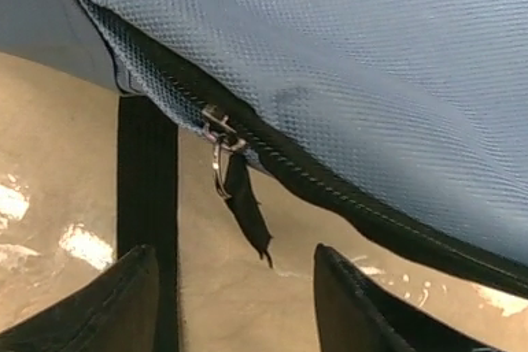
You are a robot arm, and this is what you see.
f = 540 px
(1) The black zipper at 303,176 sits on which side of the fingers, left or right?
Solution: Right.
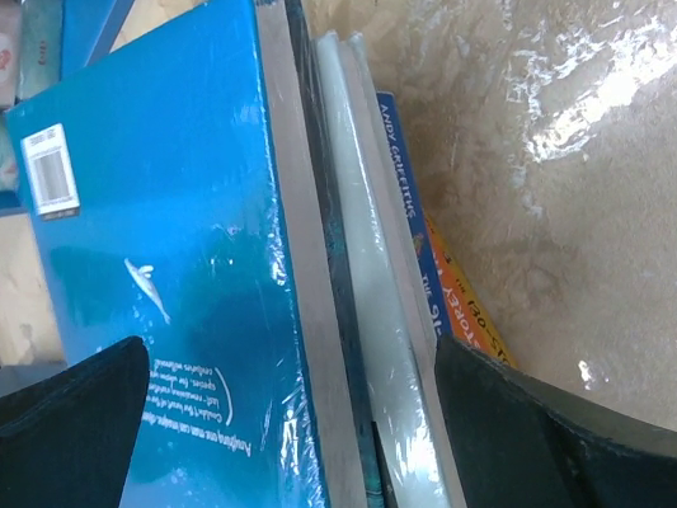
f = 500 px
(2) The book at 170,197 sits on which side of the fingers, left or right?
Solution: Left.
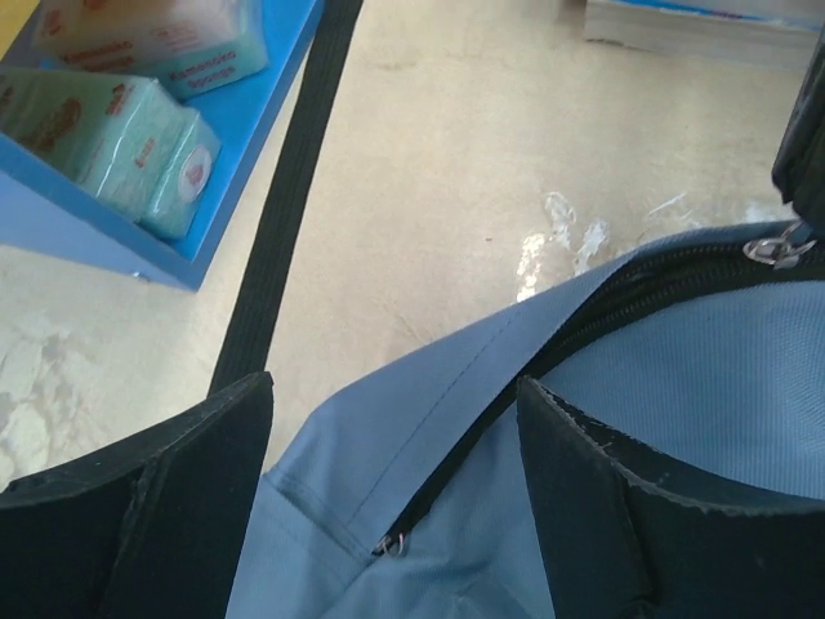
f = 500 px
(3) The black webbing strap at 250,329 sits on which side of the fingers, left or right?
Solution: Left.
